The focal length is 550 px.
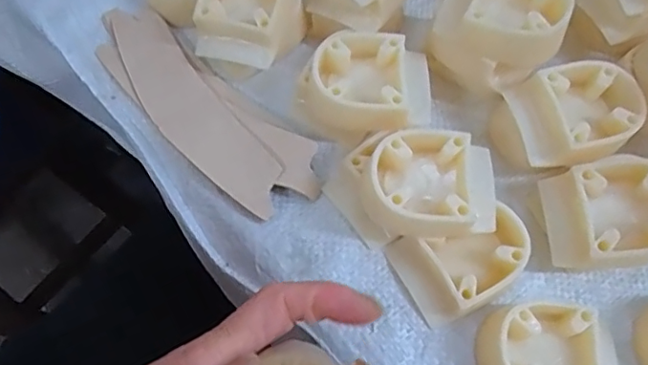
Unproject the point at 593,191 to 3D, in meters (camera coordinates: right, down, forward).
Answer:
(0.127, 0.004, 0.259)

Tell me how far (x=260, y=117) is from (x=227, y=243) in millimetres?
72

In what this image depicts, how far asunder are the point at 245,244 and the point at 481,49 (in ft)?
0.516

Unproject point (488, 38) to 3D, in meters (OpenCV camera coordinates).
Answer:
(0.082, -0.071, 0.272)

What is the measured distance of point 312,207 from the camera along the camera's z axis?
0.285 metres

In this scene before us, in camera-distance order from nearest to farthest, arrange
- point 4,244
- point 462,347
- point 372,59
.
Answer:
point 462,347, point 372,59, point 4,244

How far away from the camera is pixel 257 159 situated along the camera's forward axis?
0.284 meters

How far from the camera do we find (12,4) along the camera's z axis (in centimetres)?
33.9

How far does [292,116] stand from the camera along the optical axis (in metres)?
0.307

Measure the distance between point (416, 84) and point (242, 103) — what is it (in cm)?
9.9

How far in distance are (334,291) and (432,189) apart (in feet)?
0.292

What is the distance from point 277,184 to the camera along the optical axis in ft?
0.923

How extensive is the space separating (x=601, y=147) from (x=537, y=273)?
69 mm

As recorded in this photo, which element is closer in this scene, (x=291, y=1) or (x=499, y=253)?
(x=499, y=253)

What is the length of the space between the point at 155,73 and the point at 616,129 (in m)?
0.247

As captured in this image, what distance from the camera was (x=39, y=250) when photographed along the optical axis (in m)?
1.009

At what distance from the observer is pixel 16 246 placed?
0.983m

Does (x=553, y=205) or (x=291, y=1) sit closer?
(x=553, y=205)

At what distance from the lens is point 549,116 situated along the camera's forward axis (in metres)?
0.273

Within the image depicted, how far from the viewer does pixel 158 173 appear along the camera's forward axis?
30.2 centimetres

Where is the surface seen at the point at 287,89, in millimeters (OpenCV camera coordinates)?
(-21, -53, 315)

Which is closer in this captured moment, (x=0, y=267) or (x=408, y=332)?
(x=408, y=332)

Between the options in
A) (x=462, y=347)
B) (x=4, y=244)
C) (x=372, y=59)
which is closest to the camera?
(x=462, y=347)
